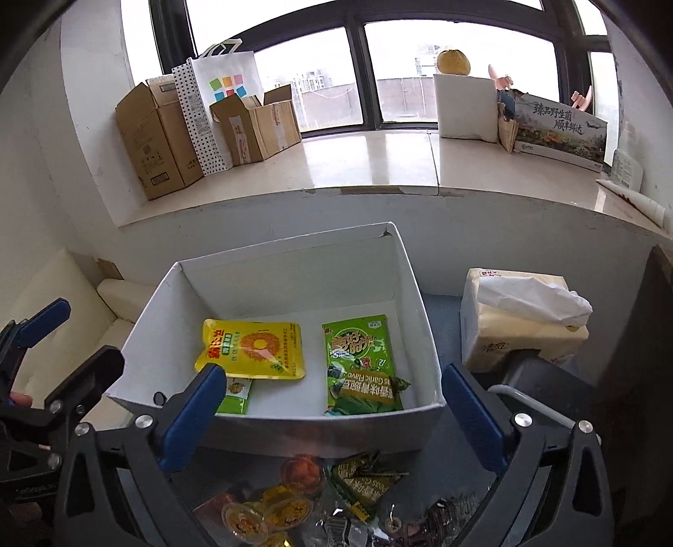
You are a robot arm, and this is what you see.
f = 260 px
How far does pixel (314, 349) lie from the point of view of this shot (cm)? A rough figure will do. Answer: 31 cm or so.
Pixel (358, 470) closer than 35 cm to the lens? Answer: Yep.
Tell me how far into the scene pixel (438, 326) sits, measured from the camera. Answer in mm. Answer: Estimated at 303 mm.
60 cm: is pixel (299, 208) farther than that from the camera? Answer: Nope.
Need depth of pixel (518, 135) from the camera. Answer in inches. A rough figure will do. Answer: Looks like 16 in.
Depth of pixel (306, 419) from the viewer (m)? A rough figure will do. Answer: About 0.13 m from the camera.
